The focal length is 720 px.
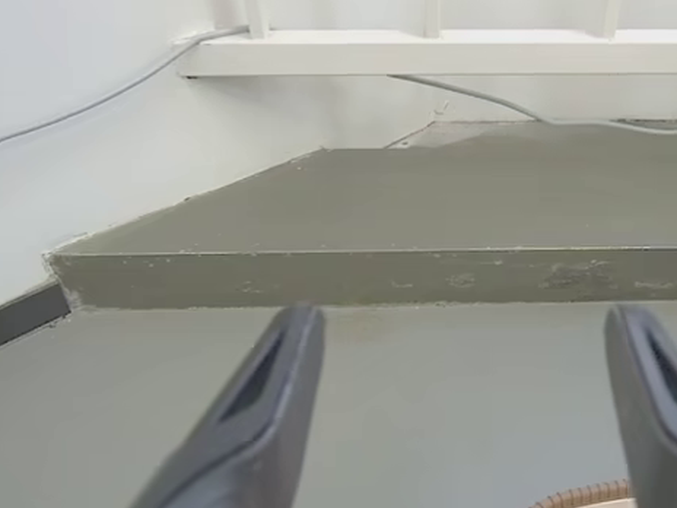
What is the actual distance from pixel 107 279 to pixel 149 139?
16.5cm

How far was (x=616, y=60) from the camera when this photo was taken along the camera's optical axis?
0.77 metres

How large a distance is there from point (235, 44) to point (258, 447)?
76.9 centimetres

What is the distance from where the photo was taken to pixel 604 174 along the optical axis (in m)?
0.90

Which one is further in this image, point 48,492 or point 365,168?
point 365,168

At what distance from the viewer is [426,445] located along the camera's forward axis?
2.139ft

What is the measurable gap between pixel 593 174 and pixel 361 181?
0.30 m

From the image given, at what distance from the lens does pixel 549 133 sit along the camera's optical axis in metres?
1.00

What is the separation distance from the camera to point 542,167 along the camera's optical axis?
3.024 feet

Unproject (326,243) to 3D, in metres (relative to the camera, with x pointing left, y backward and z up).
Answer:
(0.013, -0.811, 0.013)

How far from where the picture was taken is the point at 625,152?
0.94m

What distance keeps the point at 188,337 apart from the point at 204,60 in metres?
0.30

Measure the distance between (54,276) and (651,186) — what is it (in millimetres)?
717

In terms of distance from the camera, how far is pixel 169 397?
73.8cm

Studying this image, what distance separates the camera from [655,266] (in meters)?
0.76

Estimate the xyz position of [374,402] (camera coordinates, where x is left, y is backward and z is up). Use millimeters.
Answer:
(-36, -705, -147)

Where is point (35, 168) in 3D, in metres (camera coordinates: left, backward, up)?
(0.304, -0.773, 0.086)

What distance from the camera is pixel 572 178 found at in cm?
89.0

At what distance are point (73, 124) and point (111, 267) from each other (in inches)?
6.26
